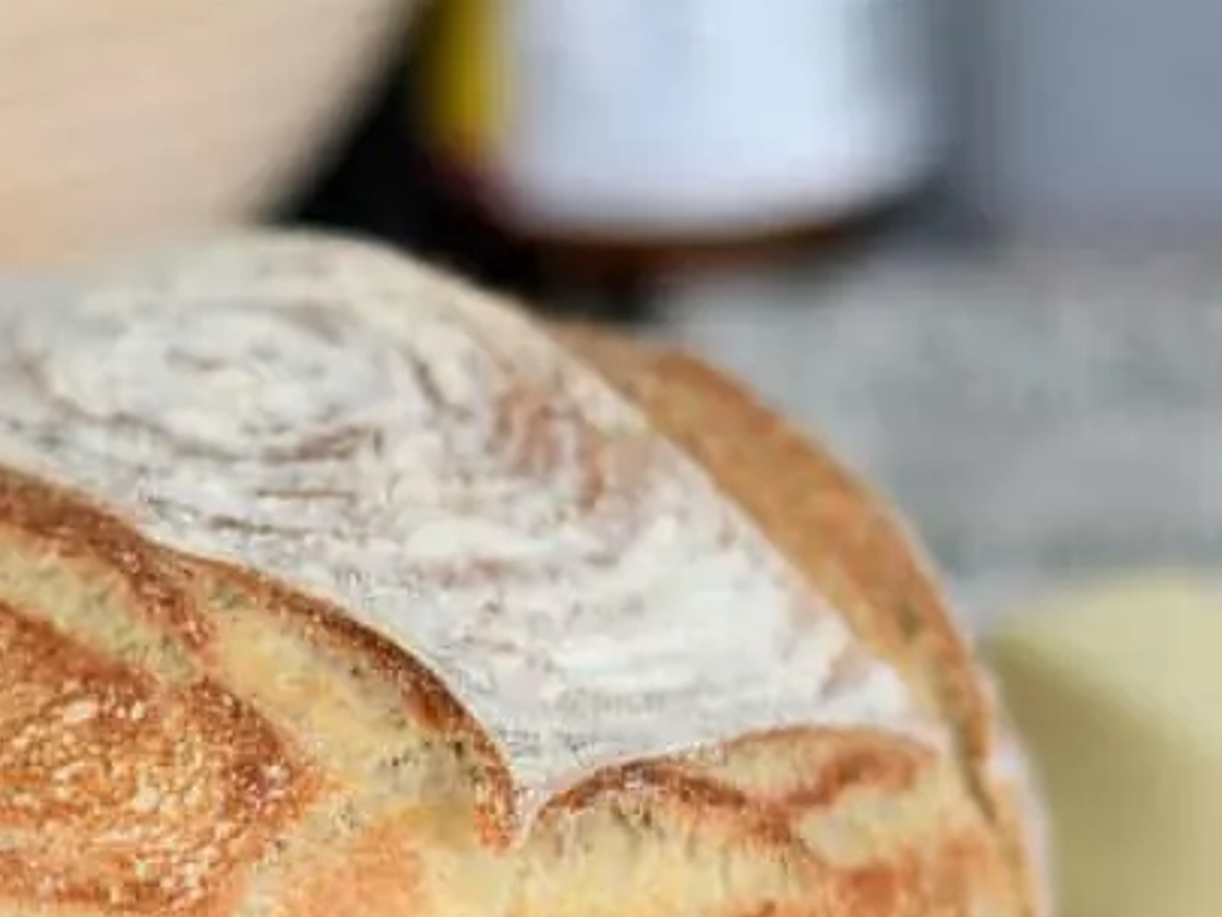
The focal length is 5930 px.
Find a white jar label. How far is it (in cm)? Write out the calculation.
Position in the image: (716, 49)
Endpoints: (496, 95), (930, 10)
Size in the image = √((930 − 496)² + (95 − 10)²) = 442 px
Physical size ≈ 7.6 cm
Depth = focal length × physical size ÷ size in the image = 5930 × 7.6 ÷ 442 = 102.0 cm
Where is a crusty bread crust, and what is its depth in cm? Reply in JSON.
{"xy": [164, 906], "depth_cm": 73.9}
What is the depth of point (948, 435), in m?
0.97
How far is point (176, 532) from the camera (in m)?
0.77
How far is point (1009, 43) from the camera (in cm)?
109.4
